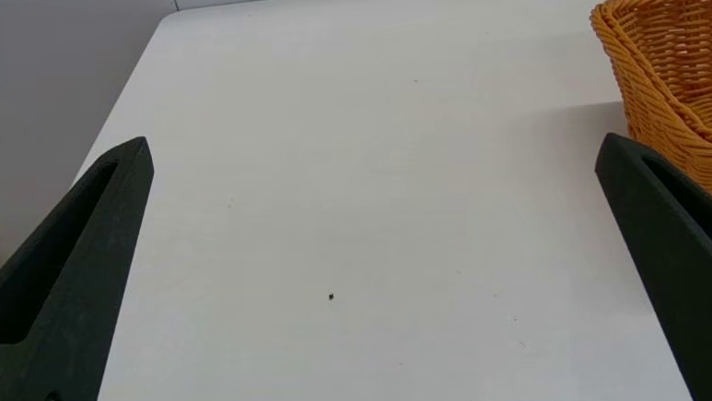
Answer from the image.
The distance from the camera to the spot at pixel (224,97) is 0.559 m.
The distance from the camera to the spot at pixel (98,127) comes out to 0.849 m.
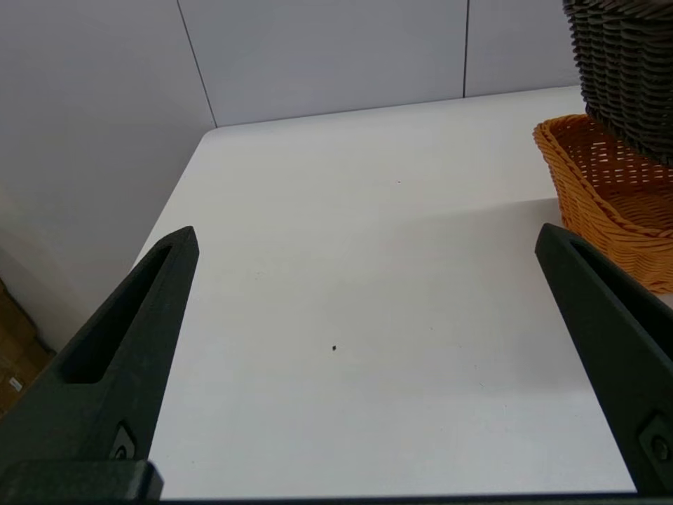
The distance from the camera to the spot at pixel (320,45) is 0.656 m.
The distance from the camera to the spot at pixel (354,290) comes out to 0.413 m.
